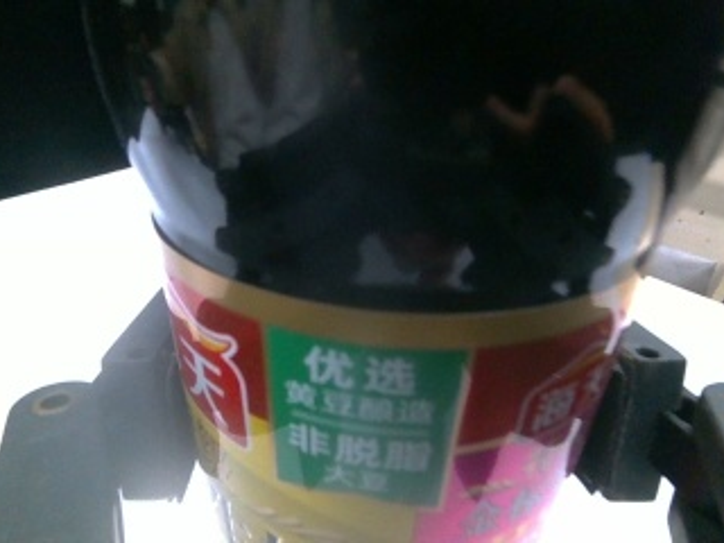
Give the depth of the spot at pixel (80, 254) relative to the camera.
Somewhere near 12.3 inches.
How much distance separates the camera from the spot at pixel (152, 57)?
Approximately 1.6 inches.
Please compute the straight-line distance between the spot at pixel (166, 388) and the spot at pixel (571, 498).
It's about 7.2 inches.
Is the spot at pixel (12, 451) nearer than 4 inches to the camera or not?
yes
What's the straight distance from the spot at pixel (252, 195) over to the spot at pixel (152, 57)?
~0.6 inches
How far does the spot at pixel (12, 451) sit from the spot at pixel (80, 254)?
It's about 11.9 inches.
